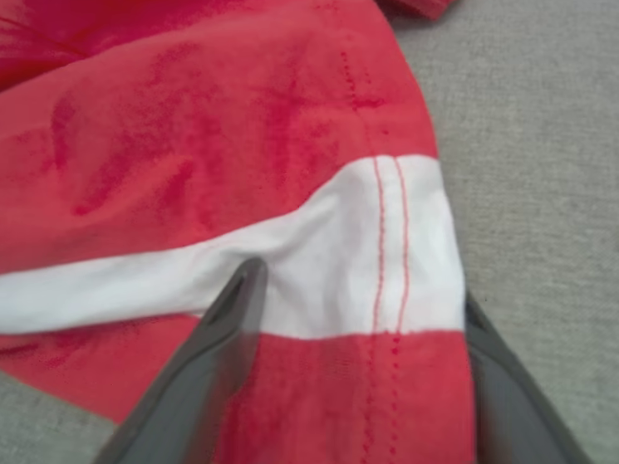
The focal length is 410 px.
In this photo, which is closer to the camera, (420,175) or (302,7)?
(420,175)

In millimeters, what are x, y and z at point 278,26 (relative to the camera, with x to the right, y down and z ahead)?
(-9, -60, 123)

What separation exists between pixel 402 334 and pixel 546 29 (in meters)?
0.15

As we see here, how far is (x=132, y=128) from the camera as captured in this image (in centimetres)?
12.0

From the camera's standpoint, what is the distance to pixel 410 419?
0.232 ft

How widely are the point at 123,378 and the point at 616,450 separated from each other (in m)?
0.11

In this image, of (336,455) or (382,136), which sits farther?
(382,136)

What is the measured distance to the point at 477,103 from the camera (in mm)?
132

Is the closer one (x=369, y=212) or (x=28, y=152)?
(x=369, y=212)

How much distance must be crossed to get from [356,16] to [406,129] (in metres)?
0.05

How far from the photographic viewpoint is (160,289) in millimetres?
103

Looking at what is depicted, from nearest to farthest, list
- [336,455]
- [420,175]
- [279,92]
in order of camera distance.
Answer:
1. [336,455]
2. [420,175]
3. [279,92]

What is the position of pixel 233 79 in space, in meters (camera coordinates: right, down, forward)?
(-0.021, -0.043, 0.118)

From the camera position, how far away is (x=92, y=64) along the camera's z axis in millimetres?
137

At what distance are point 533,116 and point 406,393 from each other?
10.0 centimetres

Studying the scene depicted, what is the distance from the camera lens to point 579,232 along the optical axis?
97 millimetres

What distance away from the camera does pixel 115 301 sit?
103 mm

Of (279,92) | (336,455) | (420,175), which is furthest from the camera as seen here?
(279,92)

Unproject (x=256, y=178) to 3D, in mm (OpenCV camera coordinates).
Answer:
(-14, -14, 111)

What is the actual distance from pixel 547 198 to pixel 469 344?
54mm

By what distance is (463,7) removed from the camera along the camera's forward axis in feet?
0.57

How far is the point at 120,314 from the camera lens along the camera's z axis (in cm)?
10.2
